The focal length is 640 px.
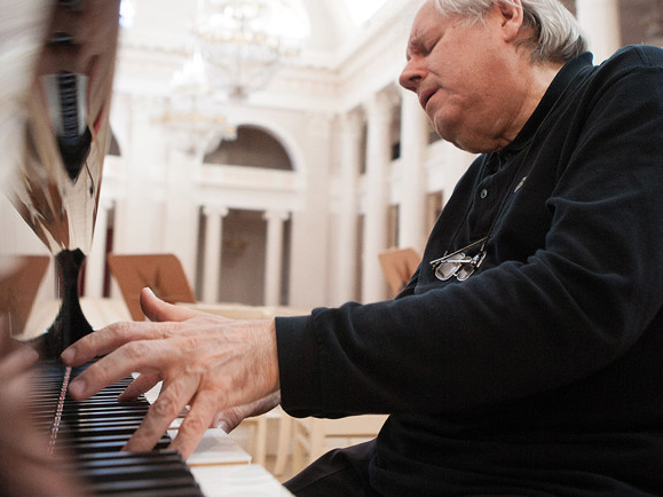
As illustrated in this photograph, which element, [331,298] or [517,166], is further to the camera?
[331,298]

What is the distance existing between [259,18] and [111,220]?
10.6m

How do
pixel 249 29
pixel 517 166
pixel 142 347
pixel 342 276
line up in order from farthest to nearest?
pixel 342 276
pixel 249 29
pixel 517 166
pixel 142 347

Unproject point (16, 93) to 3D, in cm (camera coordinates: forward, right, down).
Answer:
(47, -23, -12)

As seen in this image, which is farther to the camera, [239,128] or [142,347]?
[239,128]

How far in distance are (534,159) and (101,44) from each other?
0.68 metres

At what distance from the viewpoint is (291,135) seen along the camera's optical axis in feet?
54.1

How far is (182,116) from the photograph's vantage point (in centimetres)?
1040

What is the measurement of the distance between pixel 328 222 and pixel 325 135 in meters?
2.26

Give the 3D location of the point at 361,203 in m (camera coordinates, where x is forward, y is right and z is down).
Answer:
(16.32, 0.75, -1.15)

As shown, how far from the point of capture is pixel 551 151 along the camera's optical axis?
0.97m

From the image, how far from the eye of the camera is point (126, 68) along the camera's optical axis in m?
15.2

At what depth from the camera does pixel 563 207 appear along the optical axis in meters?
0.78

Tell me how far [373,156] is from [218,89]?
549 centimetres

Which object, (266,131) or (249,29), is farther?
(266,131)

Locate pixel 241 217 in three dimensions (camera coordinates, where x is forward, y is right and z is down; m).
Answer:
(20.28, -2.86, -0.99)

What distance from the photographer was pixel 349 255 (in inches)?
643

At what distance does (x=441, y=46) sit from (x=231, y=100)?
8.35 metres

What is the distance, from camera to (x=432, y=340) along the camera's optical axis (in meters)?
0.66

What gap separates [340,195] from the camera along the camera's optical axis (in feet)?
54.5

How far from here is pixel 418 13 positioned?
4.46 feet

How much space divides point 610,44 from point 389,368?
27.2 ft

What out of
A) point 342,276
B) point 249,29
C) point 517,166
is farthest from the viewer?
point 342,276
